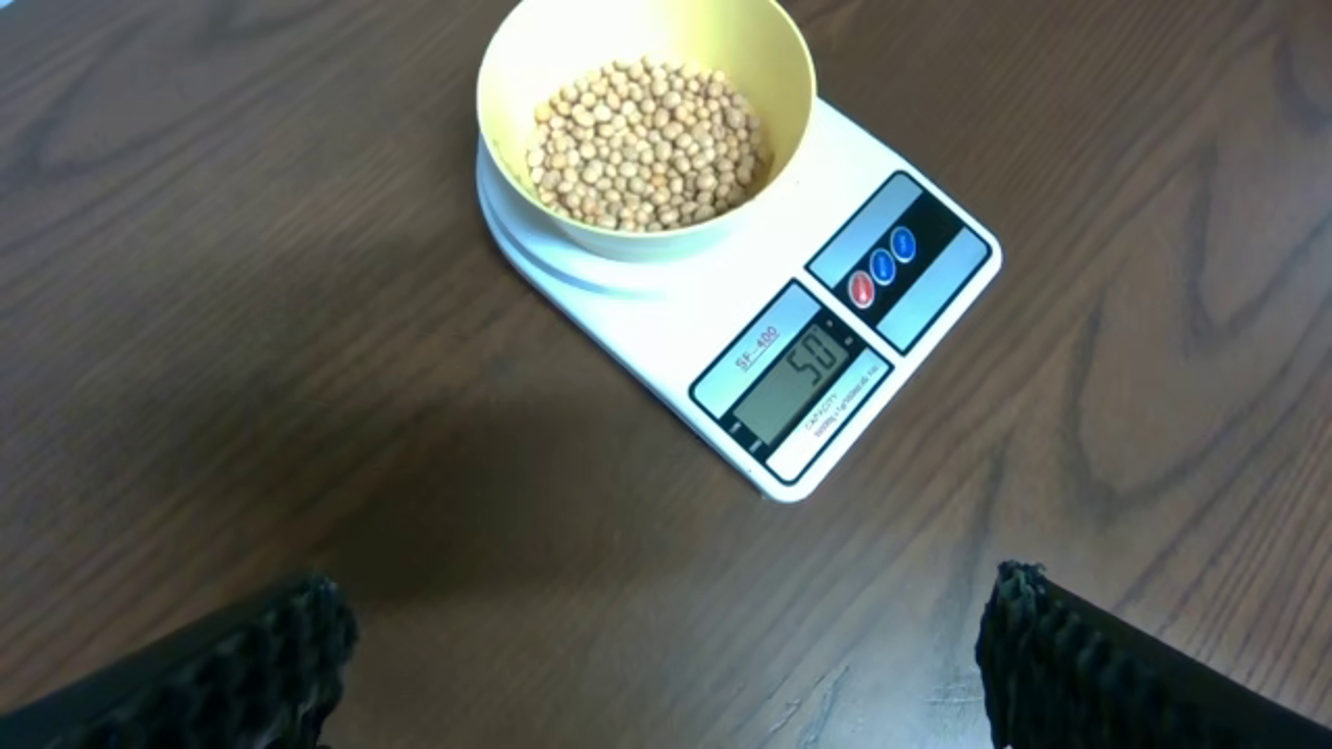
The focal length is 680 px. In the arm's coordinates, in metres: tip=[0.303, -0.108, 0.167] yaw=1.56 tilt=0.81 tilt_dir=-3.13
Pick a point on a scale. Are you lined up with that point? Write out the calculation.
Scale: pixel (687, 331)
Spot straight below the gripper: (676, 622)
Error right in the image: about 0.005 m
Error up in the image: about 0.109 m
Image right, in the arm's axes = (cos(yaw), sin(yaw)) = (cos(1.56), sin(1.56)) = (0.011, 1.000)
Image up, in the arm's axes = (-sin(yaw), cos(yaw)) = (-1.000, 0.011)
Move = error right * image right + error up * image up = 0.005 * (0.011, 1.000) + 0.109 * (-1.000, 0.011) = (-0.109, 0.006) m
Goal = tip + move = (0.303, -0.108) + (-0.109, 0.006) = (0.194, -0.102) m
Length of the move = sqrt((-0.109)^2 + 0.006^2) = 0.109 m
Lined up (within 0.02 m)? 0.109 >= 0.02, so no
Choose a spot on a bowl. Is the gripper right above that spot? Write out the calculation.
Bowl: pixel (781, 61)
Spot straight below the gripper: (676, 622)
Error right in the image: about 0.039 m
Error up in the image: about 0.197 m
Image right, in the arm's axes = (cos(yaw), sin(yaw)) = (cos(1.56), sin(1.56)) = (0.011, 1.000)
Image up, in the arm's axes = (-sin(yaw), cos(yaw)) = (-1.000, 0.011)
Move = error right * image right + error up * image up = 0.039 * (0.011, 1.000) + 0.197 * (-1.000, 0.011) = (-0.197, 0.041) m
Goal = tip + move = (0.303, -0.108) + (-0.197, 0.041) = (0.106, -0.067) m
Length of the move = sqrt((-0.197)^2 + 0.041^2) = 0.201 m
Lined up (within 0.02 m)? 0.201 >= 0.02, so no
